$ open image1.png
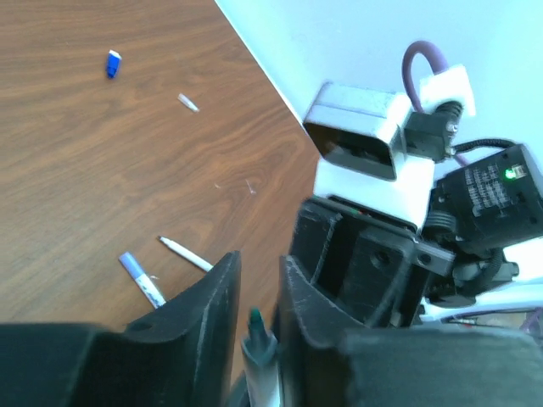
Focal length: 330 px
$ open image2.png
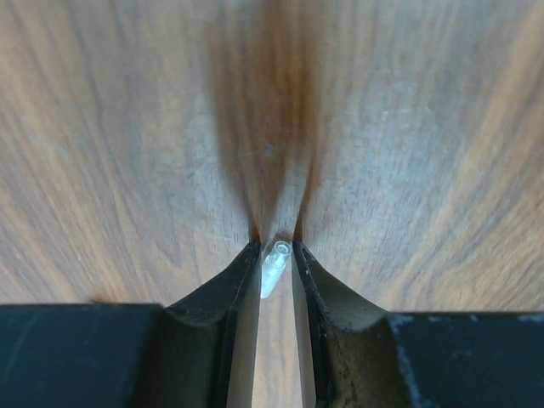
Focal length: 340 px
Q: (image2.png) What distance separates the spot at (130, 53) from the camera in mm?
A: 98 mm.
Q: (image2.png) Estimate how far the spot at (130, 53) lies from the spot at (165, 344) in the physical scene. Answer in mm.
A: They're about 93 mm apart.
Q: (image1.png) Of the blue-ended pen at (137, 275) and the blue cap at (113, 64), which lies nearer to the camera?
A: The blue-ended pen sits closer.
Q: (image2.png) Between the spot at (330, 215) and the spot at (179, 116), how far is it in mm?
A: About 68 mm.
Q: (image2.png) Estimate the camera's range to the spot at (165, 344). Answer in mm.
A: The camera is 35 mm from the spot at (165, 344).
